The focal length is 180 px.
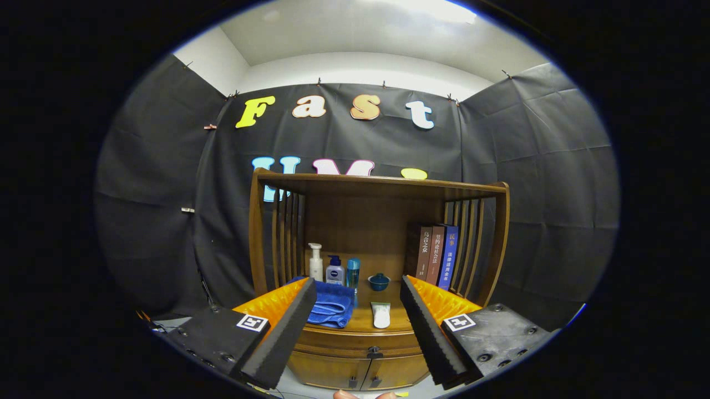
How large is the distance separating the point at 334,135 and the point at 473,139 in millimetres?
965

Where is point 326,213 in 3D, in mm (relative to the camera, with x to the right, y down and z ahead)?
(-122, 26, 659)

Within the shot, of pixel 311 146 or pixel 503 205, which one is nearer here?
pixel 503 205

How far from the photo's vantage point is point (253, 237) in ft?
1.014

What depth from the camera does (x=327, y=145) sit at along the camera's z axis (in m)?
1.048

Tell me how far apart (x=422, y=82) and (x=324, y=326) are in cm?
192.6

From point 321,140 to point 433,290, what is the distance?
44.20 inches

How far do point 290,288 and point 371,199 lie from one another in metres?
0.562

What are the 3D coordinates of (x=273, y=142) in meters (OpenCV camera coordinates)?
(-0.551, -0.473, 1.008)

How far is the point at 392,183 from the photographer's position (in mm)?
323

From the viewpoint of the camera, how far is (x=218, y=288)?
88.0 cm

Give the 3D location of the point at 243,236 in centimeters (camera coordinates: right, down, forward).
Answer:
(-70.6, 20.9, 92.9)

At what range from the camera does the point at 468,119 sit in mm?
1059

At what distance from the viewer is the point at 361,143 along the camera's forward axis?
1060 millimetres

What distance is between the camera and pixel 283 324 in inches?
2.73

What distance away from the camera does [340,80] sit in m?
1.150

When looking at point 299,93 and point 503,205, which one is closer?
point 503,205

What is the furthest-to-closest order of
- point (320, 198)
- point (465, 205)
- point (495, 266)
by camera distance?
1. point (320, 198)
2. point (465, 205)
3. point (495, 266)

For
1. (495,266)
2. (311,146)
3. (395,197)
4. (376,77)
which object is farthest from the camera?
(376,77)

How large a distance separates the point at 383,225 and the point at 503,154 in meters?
0.879

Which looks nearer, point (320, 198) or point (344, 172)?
point (320, 198)

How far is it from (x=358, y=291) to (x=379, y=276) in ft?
0.299

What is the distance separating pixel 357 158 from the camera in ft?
3.442
